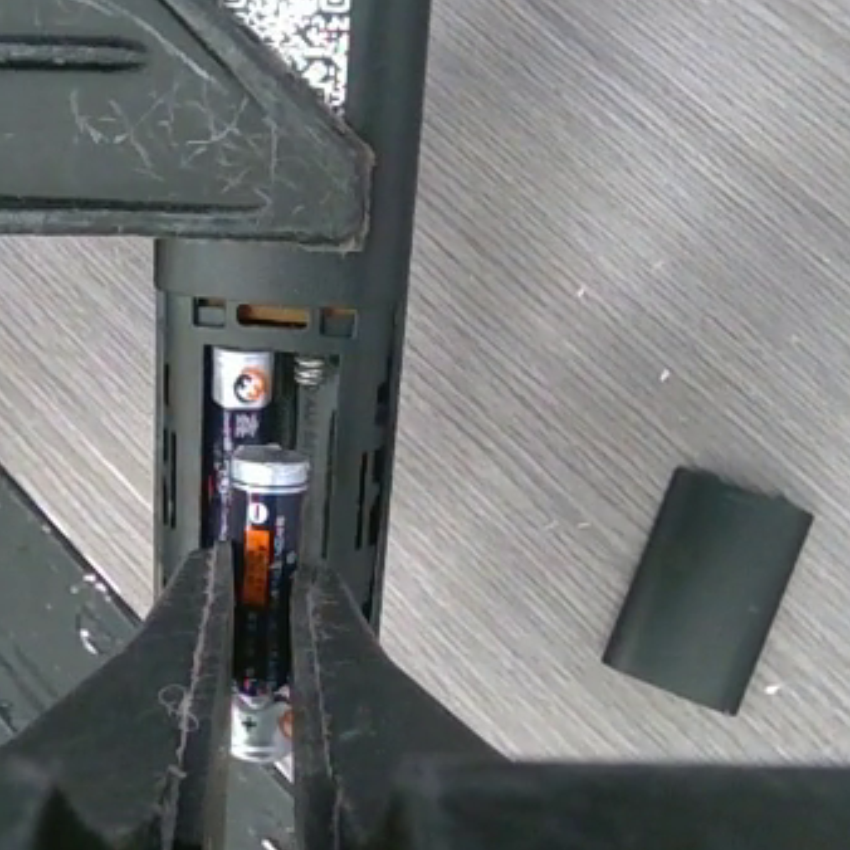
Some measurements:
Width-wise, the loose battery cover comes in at 3.9cm.
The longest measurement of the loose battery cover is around 6.2cm.
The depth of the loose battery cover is 30.9cm.
